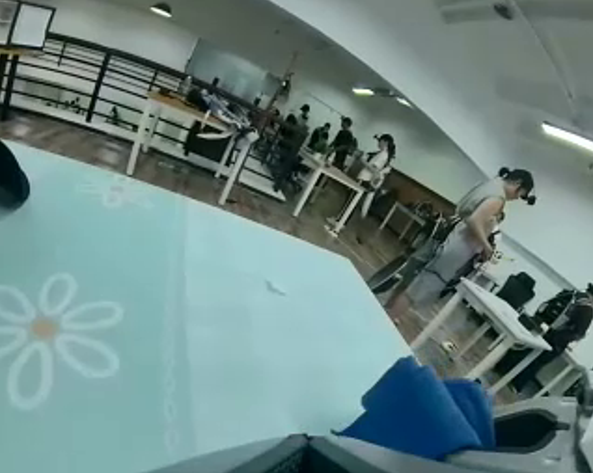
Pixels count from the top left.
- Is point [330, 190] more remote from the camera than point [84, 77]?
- Yep.
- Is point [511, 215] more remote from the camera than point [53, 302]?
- Yep.
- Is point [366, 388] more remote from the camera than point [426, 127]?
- Nope.
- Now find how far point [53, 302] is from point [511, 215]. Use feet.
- 18.5 ft.
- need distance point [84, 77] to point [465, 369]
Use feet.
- 17.3 ft.
